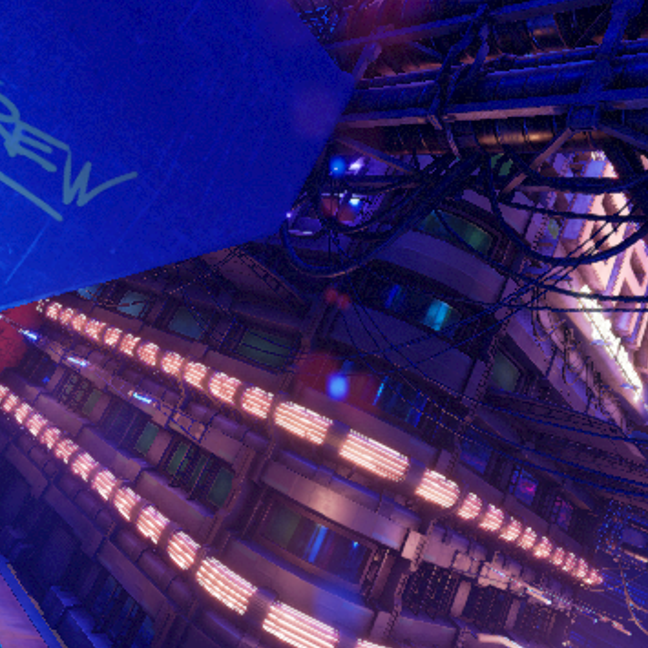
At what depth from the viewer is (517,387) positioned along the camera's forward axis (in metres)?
22.6

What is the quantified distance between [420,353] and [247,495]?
6726 millimetres

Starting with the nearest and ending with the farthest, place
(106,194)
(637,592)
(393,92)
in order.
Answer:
(106,194)
(393,92)
(637,592)

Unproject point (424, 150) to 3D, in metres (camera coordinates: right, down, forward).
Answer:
(1.90, -3.30, 10.67)

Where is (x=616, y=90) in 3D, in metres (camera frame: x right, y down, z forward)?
(3.86, -3.10, 7.33)

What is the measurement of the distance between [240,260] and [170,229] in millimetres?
11588

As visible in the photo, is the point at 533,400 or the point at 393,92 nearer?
the point at 393,92

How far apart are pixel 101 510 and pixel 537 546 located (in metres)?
16.0

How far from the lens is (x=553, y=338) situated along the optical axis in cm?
2216

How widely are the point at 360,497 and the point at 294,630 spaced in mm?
3654

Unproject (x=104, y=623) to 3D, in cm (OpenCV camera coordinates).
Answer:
(-687, 927, 1974)

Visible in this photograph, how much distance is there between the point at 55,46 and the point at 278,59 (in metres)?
2.92

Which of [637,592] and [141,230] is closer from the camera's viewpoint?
[141,230]

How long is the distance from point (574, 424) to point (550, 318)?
12.6ft

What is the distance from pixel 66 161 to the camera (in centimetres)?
602

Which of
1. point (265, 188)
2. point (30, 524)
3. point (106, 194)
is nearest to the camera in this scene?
point (106, 194)

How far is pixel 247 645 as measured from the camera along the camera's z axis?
1647 centimetres

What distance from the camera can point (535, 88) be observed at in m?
8.58

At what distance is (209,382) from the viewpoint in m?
20.3

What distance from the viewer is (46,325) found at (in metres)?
32.4

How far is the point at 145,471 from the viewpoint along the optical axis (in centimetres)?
2120

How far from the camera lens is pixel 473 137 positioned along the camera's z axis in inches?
376

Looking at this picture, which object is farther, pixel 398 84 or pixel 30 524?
pixel 30 524
